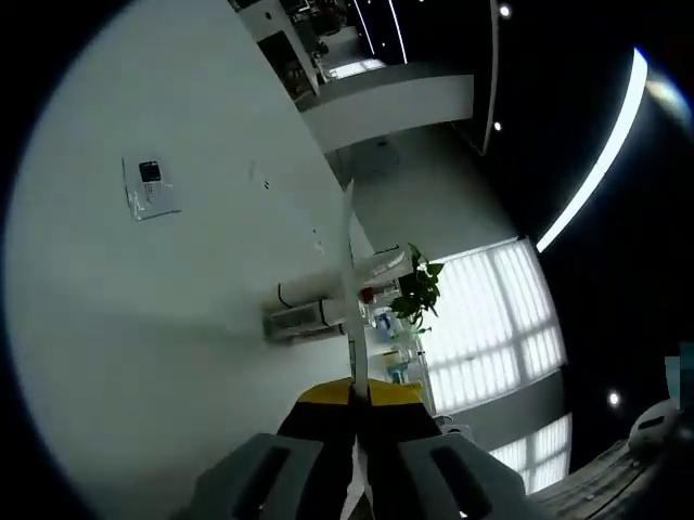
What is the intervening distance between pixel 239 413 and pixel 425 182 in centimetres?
310.5

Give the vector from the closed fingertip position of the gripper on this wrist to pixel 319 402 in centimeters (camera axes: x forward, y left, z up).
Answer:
(-4.3, 1.3, -0.1)

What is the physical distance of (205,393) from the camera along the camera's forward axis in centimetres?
14.3

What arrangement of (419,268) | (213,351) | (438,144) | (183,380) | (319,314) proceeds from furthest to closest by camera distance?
(438,144), (419,268), (319,314), (213,351), (183,380)

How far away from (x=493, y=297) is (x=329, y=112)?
8.960 ft

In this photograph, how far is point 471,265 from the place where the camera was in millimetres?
2396

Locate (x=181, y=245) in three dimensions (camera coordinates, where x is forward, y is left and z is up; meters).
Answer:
(0.164, 0.161, 0.027)

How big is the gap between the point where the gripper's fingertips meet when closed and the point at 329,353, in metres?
0.321

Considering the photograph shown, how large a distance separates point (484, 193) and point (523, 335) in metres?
1.844

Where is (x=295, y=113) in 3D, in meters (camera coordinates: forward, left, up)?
(0.654, 0.222, 0.582)

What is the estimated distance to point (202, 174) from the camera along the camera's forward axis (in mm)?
202

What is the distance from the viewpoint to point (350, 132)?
2318mm

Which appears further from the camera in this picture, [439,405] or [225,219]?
[439,405]

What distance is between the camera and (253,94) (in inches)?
13.88

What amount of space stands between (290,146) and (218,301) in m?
0.488

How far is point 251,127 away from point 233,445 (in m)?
0.481

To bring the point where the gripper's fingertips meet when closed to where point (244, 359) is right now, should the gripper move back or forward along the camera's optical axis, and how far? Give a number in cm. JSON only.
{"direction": "forward", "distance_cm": 8.3}

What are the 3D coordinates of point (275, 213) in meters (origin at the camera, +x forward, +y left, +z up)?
(0.371, 0.141, 0.105)

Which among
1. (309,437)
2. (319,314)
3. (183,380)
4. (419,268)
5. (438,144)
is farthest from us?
(438,144)

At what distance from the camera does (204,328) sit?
0.555 feet

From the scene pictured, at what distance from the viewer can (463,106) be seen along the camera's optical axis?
2008mm

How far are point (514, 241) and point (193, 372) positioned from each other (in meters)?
3.056

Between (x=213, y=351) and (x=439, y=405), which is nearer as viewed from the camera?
(x=213, y=351)

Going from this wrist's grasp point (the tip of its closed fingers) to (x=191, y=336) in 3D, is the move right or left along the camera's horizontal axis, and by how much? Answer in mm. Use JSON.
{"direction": "left", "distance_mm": 137}

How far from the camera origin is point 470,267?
2.396 m

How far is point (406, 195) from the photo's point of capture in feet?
9.103

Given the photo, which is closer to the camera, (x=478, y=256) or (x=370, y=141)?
(x=478, y=256)
